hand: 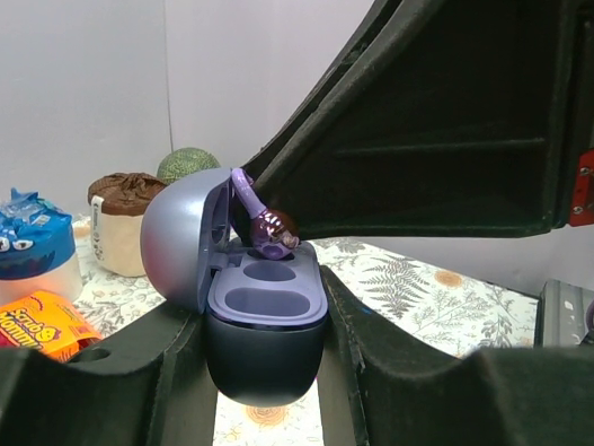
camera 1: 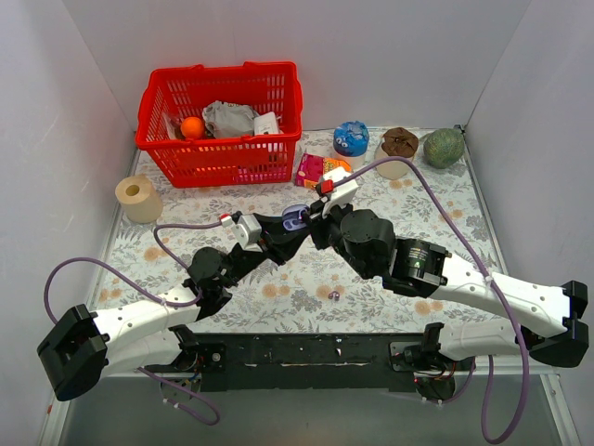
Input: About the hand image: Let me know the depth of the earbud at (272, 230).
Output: 11.8 centimeters, roughly.
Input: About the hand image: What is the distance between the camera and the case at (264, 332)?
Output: 8.7 centimeters.
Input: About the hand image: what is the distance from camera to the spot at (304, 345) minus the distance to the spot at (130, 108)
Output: Estimated -72.3 centimeters.
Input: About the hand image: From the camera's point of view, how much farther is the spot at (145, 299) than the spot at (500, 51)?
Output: 48.5 centimeters behind.
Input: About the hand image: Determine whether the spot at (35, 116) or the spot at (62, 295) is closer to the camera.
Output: The spot at (62, 295) is closer.
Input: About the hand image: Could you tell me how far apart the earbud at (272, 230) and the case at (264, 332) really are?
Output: That's roughly 3.7 centimeters.
